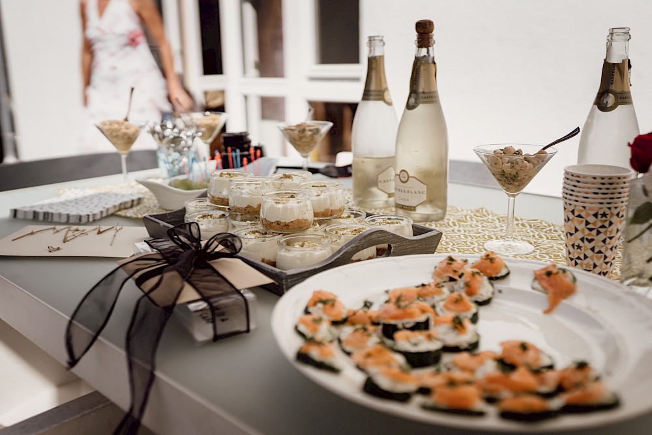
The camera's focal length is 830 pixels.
deeper object, the sparkling wine bottle at (422, 139) vs the wooden serving tray at (338, 258): the sparkling wine bottle
the glass dessert cup at (512, 184) depth (from camera): 45.0in
depth of the sushi roll piece at (456, 400): 28.9in
sensor-to-point (530, 289) distance: 37.2in
sensor-to-point (186, 313) distance: 36.7in
